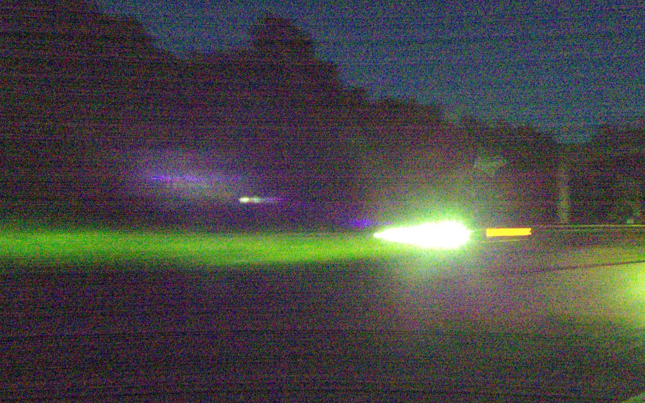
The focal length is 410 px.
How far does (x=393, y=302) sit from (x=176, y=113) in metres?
30.3

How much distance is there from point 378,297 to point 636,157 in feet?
150

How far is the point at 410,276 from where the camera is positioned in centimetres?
401

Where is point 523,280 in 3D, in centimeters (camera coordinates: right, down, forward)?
(219, 83, 442)

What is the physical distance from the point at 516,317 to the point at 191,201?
79.9 feet

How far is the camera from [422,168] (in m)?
37.8

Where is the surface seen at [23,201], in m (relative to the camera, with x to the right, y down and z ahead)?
(-15.69, 0.00, 21.25)

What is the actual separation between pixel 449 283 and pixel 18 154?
24.8 meters

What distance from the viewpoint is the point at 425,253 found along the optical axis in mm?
4675

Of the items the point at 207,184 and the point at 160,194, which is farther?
the point at 207,184

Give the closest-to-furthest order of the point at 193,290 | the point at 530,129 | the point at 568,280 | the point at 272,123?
the point at 193,290 → the point at 568,280 → the point at 272,123 → the point at 530,129

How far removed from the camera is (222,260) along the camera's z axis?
11.9 ft

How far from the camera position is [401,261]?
158 inches

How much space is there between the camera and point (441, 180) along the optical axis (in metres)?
35.1

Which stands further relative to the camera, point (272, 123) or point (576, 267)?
point (272, 123)

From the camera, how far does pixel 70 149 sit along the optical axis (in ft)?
73.7

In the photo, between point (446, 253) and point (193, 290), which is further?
point (446, 253)

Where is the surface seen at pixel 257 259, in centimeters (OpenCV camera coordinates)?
(-58, 49, 358)

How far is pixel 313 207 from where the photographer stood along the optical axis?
28712mm

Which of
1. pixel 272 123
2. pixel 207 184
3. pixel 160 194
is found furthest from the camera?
pixel 272 123

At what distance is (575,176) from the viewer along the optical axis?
48.3 meters

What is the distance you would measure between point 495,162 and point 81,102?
42.3 m

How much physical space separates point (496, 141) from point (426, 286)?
48046 mm
